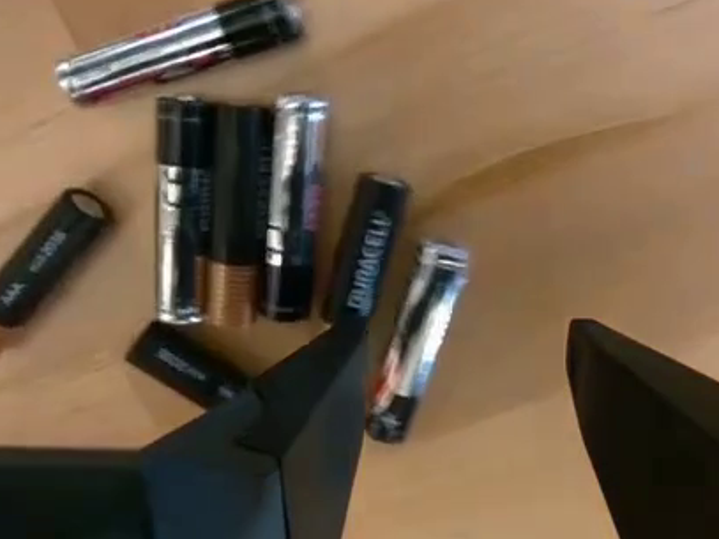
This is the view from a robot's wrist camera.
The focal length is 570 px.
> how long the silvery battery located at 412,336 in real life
Roughly 4.3cm.
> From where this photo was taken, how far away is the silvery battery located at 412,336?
Roughly 11.3cm.
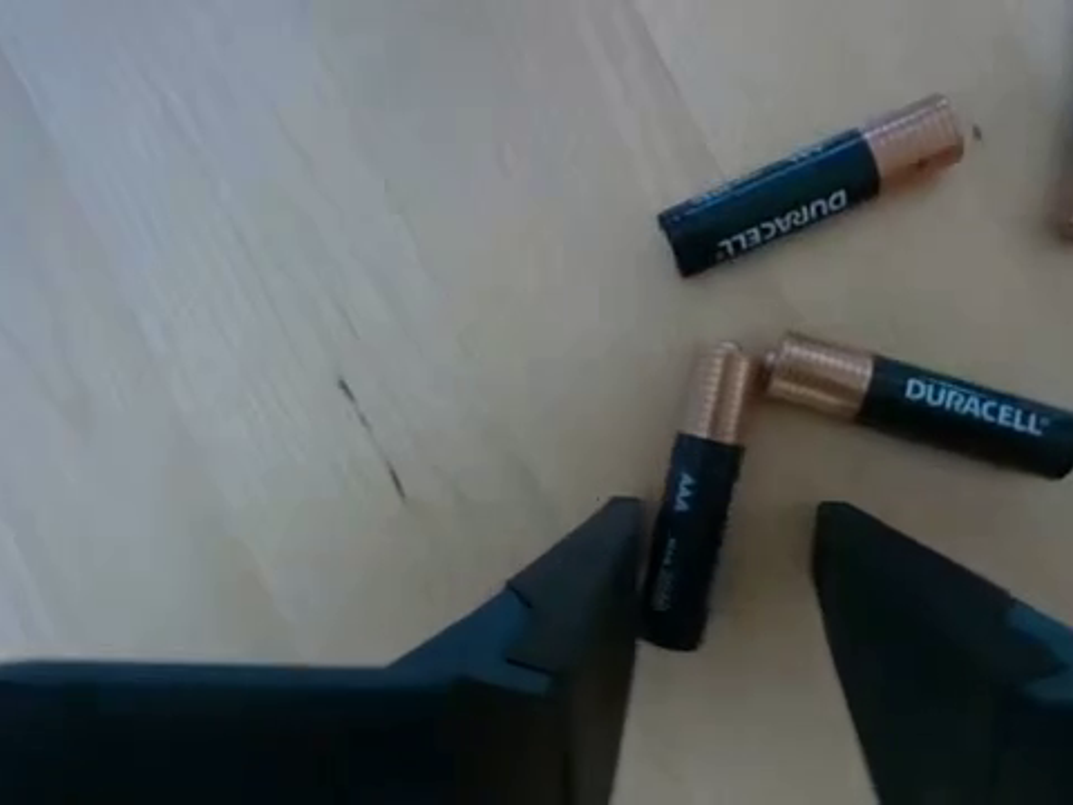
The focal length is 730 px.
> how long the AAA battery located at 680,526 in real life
Roughly 4.3cm.
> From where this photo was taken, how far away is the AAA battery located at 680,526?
Roughly 9.8cm.
